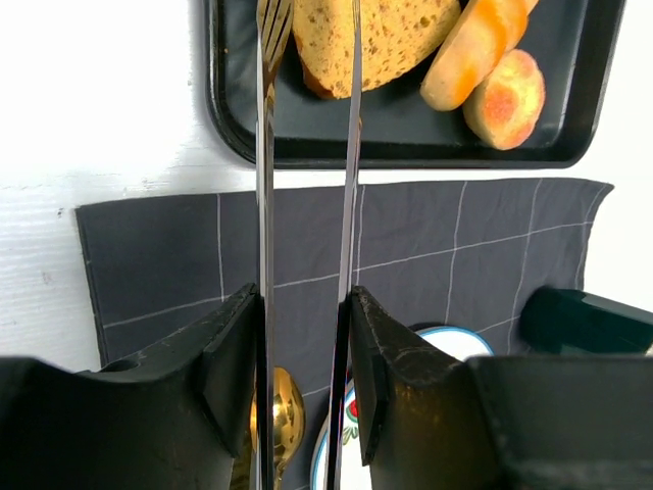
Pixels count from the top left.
### If the goal is to get the dark placemat at x=450, y=252 nearer the photo's vertical midline, should I tap its right or left side?
right

### Splitting the image down the middle and listing items per half, on which half's list, left or right, does the dark placemat at x=450, y=252 appear?
right

### Suppose a toy car drives from the black rectangular tray at x=569, y=38 straight to the photo's left side. Does it have to cross the middle of the photo?
yes

### If you faced the camera, which of your ears, right or left, would be farther from the black rectangular tray at x=569, y=38?
right

